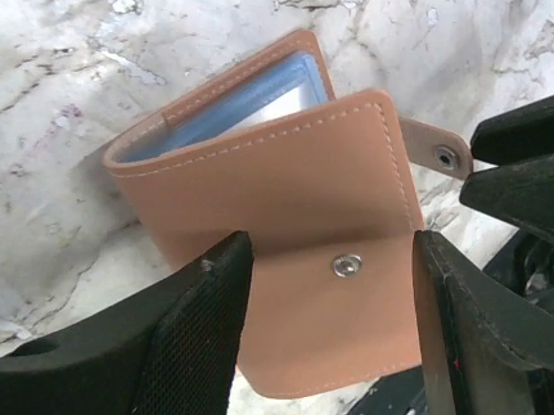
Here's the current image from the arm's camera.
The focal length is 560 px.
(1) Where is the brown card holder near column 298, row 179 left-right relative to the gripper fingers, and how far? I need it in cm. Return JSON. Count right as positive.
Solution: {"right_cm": -0.8}
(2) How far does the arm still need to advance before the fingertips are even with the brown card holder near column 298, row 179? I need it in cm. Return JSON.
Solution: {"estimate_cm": 0.9}
